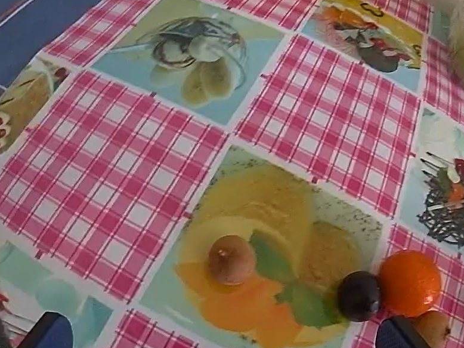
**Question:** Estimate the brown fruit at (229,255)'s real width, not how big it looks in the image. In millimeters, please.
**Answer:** Something like 24 mm.

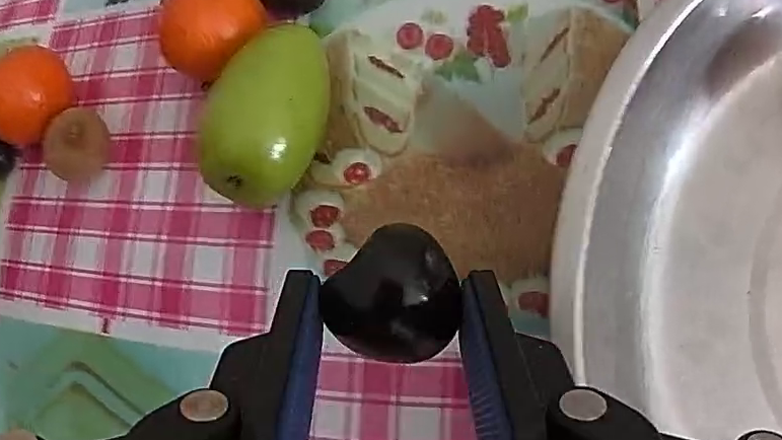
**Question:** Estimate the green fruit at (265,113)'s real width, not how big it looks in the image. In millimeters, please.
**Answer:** Something like 35 mm.

